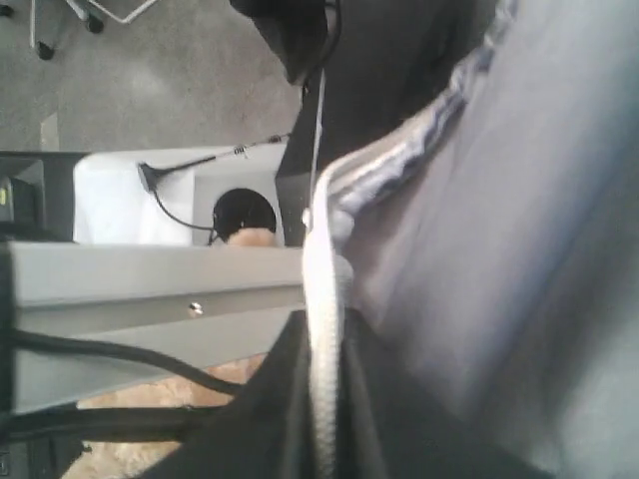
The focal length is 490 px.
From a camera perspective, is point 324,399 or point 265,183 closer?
point 324,399

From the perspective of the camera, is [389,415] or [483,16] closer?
[389,415]

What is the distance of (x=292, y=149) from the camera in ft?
1.458

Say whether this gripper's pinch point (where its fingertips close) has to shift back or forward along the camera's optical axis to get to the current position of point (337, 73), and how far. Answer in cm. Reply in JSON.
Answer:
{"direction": "forward", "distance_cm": 29.4}

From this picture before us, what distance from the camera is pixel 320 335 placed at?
0.097 m

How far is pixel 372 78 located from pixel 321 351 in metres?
0.344

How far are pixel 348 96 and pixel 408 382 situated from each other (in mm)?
356

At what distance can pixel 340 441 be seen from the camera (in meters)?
0.086

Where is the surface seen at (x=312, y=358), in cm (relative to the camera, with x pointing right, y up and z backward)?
(-0.1, -2.7, -9.5)

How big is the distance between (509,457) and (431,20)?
1.220ft

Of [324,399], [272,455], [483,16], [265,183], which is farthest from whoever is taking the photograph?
[265,183]

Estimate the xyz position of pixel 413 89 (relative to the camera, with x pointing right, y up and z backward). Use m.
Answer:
(0.078, 0.106, -0.402)

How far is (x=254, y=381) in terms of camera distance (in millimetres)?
86

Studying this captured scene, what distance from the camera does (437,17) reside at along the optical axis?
37.9 centimetres

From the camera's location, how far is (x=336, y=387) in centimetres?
9.0

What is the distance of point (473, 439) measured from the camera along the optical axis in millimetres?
67

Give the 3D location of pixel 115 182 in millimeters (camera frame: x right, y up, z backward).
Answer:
(-222, 40, -542)

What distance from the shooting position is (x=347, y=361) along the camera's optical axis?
0.094m

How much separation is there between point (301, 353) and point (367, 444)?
29 mm

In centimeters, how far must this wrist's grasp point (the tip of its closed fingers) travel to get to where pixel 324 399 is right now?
3.1

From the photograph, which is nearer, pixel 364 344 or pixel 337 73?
pixel 364 344

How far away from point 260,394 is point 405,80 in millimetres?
358

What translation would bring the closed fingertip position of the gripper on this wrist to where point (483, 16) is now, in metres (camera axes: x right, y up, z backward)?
(0.119, 0.182, -0.242)

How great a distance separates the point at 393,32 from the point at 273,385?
0.361 meters

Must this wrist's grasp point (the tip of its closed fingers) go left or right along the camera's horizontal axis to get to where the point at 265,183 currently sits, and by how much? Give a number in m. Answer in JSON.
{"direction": "left", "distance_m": 0.058}

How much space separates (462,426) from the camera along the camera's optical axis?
7.1 cm

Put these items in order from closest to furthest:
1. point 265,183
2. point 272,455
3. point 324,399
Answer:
point 272,455 < point 324,399 < point 265,183
